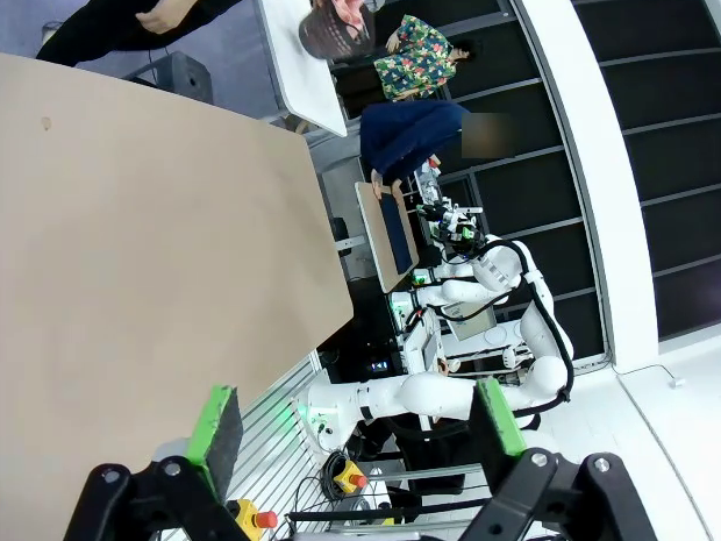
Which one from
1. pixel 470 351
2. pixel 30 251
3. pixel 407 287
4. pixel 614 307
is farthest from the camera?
pixel 614 307

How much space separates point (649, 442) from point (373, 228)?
3.204 m

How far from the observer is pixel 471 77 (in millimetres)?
4571

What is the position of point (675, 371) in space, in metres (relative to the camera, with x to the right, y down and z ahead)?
(3.559, 1.130, 3.737)

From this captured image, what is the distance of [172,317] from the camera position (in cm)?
59.6

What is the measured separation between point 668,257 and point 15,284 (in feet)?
17.859

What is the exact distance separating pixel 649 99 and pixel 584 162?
117.9cm

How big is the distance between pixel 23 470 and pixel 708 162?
18.928ft

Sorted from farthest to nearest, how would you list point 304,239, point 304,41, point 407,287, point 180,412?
point 407,287 → point 304,41 → point 304,239 → point 180,412

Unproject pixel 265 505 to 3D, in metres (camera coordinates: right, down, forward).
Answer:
(-0.225, 0.557, 0.879)

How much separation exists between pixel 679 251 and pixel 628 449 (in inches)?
97.38

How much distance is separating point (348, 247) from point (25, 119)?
7.675ft

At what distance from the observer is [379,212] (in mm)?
2362

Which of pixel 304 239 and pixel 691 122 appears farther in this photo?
pixel 691 122

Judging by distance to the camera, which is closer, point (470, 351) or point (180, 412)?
point (180, 412)

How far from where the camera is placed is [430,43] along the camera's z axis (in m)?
3.008

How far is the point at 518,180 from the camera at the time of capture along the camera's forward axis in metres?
4.696

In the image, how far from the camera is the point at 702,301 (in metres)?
3.996

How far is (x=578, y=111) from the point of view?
4.023 m

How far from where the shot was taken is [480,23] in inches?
170.60

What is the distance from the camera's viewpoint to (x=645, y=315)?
4.124 meters

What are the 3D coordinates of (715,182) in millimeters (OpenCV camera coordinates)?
(4220, -1066, 3653)

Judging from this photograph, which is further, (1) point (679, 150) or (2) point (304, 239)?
(1) point (679, 150)
